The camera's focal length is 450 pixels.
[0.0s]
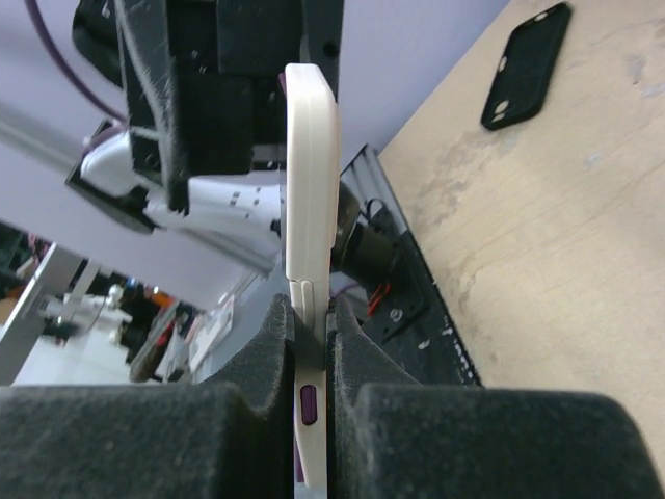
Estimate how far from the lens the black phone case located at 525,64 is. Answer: 511 millimetres
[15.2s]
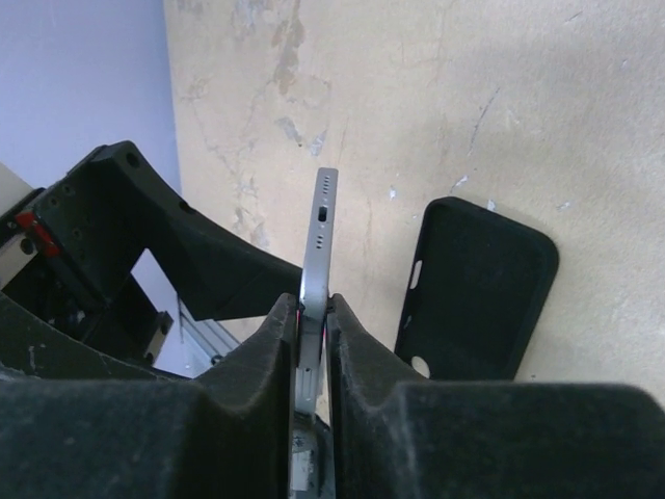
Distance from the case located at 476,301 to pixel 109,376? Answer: 183 millimetres
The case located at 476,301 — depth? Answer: 245 millimetres
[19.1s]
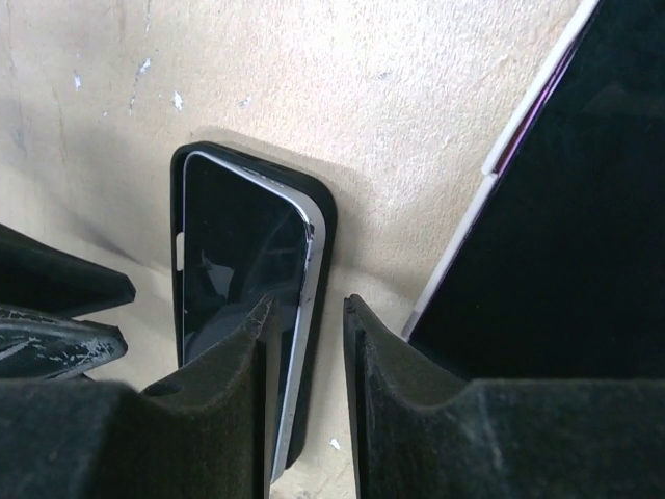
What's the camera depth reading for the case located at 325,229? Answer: 156 millimetres
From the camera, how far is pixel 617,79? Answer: 95 millimetres
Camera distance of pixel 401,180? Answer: 141 millimetres
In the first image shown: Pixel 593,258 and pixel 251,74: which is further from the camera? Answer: pixel 593,258
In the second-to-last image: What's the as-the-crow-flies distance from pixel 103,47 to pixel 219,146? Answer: 218 millimetres
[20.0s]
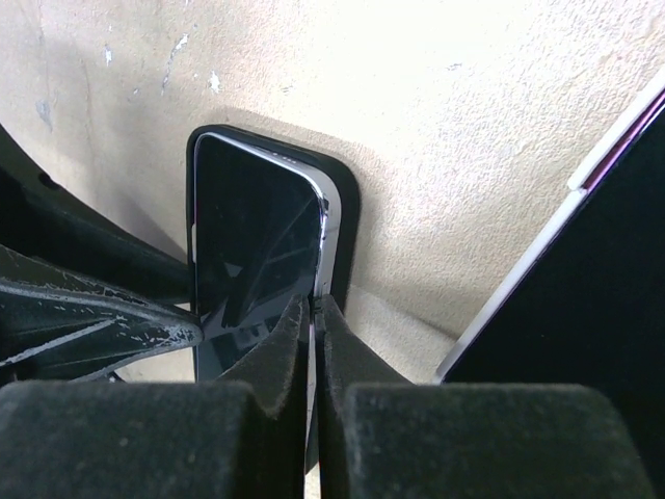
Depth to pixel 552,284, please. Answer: 110 millimetres
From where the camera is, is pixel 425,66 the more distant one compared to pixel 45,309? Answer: no
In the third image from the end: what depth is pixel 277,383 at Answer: 81 millimetres
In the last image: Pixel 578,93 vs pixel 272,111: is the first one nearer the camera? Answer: yes
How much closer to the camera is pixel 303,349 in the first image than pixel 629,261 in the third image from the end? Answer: 90 millimetres
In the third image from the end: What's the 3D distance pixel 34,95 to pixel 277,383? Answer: 589 millimetres
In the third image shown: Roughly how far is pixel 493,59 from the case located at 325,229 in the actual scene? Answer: 72 millimetres
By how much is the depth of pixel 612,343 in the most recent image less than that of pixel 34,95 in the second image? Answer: 409 millimetres
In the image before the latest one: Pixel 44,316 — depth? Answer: 172 millimetres
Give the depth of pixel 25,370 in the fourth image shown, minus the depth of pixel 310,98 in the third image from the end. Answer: -165 millimetres
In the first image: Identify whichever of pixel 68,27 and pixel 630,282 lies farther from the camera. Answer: pixel 68,27
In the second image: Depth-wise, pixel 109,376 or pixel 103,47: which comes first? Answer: pixel 109,376
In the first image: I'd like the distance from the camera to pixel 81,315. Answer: 1216 millimetres
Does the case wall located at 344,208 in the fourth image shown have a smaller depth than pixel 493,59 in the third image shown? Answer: no
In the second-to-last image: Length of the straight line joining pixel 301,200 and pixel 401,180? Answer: 33 millimetres
